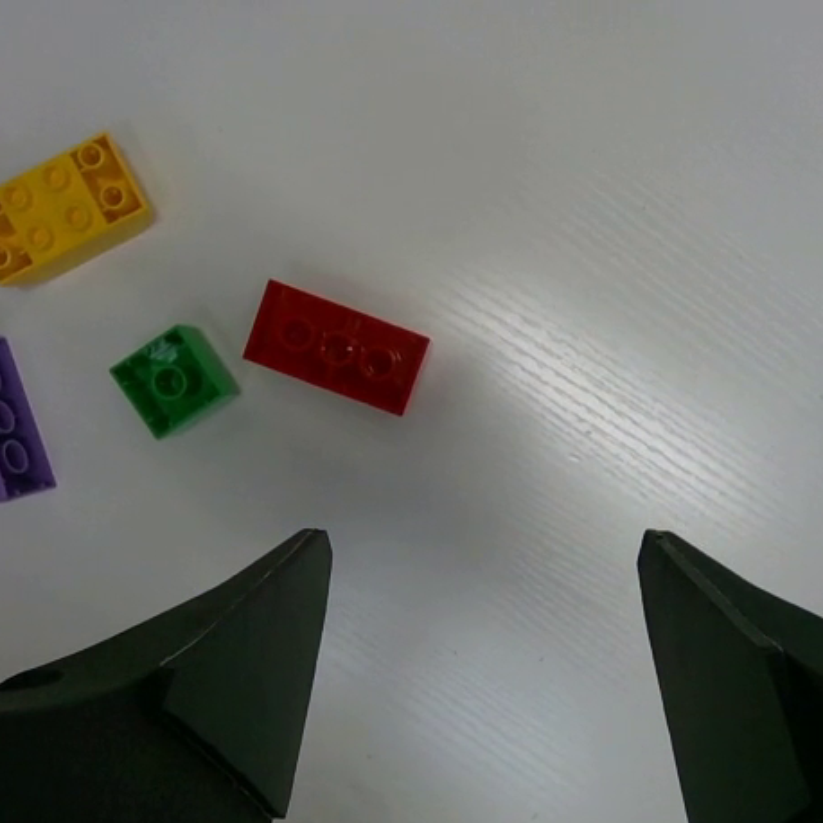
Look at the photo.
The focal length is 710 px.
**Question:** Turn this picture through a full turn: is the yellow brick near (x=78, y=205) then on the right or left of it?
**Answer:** left

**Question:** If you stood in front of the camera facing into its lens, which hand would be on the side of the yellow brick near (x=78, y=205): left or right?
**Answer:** right

